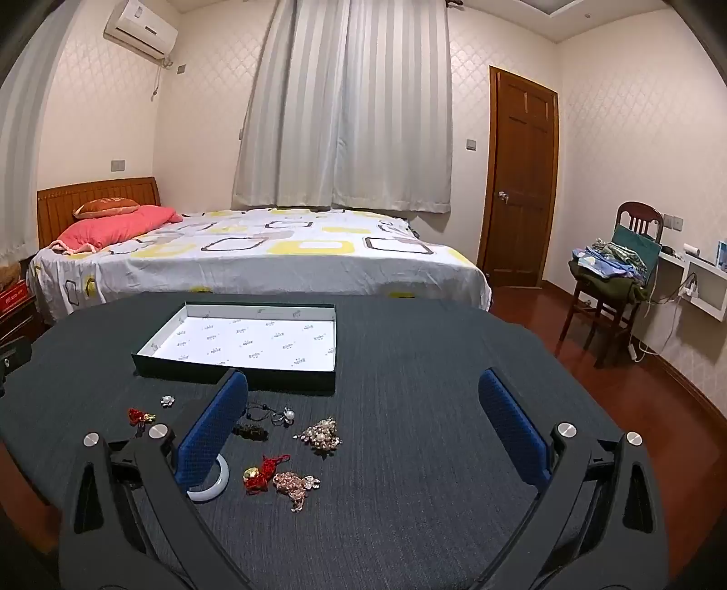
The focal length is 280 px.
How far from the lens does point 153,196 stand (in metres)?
1.830

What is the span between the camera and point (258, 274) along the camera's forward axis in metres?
0.733

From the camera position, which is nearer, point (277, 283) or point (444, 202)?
point (277, 283)

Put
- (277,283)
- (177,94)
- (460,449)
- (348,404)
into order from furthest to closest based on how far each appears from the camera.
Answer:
(177,94) > (277,283) > (348,404) > (460,449)

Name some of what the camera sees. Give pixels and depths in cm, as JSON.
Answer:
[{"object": "pearl brooch", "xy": [320, 434], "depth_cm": 26.9}, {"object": "box tray", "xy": [150, 358], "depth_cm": 31.8}, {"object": "bench", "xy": [432, 344], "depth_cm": 49.4}]

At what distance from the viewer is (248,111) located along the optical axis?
5.587 ft

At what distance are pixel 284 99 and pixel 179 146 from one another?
1.011 metres

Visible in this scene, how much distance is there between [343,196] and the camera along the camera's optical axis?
2010 millimetres

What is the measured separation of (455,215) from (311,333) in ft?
6.570

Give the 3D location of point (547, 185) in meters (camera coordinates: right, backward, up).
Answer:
(1.742, -2.096, 1.015)

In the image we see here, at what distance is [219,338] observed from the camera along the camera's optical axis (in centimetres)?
45.5

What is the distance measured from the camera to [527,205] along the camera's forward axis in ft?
7.051

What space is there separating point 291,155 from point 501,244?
1.900 metres

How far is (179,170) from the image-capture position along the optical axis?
72.93 inches

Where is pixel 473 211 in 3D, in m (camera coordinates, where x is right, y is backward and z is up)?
(0.926, -2.169, 0.688)

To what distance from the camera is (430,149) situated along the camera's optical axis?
1910mm

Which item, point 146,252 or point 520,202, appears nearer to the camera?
point 146,252

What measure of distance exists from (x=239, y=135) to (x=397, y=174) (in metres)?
1.309
